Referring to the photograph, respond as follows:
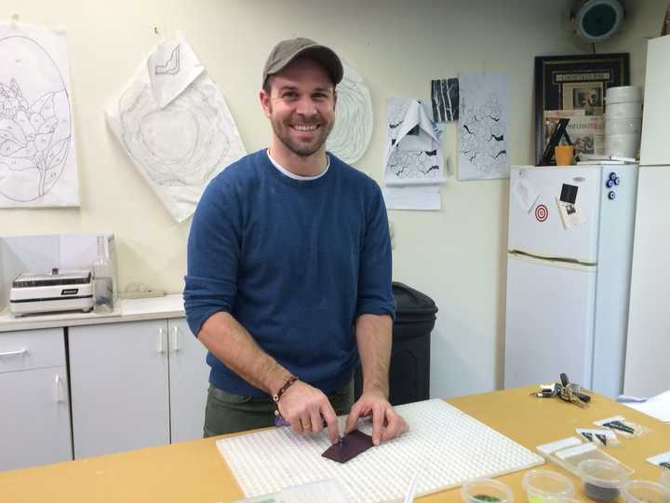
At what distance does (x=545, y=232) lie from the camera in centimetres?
288

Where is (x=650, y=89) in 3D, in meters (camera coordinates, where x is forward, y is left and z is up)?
(2.60, -1.51, 0.77)

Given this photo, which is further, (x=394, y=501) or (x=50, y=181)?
(x=50, y=181)

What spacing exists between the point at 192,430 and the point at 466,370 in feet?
5.66

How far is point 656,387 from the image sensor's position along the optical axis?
8.57 feet

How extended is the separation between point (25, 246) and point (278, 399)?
72.0 inches

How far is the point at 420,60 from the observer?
3.05m

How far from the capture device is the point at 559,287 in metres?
2.81

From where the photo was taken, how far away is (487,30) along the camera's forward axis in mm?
3146

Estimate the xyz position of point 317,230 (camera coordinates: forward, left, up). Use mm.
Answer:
(1368, 43, 53)

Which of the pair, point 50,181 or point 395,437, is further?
point 50,181

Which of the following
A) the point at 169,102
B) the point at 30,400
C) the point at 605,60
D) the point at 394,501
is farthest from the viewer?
the point at 605,60

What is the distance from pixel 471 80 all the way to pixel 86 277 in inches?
90.3

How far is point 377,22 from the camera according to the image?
2.94 meters

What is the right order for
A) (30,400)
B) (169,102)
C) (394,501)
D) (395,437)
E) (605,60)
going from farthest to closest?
(605,60), (169,102), (30,400), (395,437), (394,501)

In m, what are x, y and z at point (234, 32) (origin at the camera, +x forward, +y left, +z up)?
(2.70, 0.50, 1.09)

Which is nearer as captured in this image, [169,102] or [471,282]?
[169,102]

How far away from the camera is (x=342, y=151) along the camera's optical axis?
116 inches

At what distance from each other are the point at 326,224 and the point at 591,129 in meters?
2.47

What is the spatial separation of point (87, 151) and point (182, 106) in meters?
0.49

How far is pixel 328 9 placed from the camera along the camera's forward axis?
9.30 feet

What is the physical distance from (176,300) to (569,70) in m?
2.59

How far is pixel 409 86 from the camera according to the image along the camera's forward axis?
304cm
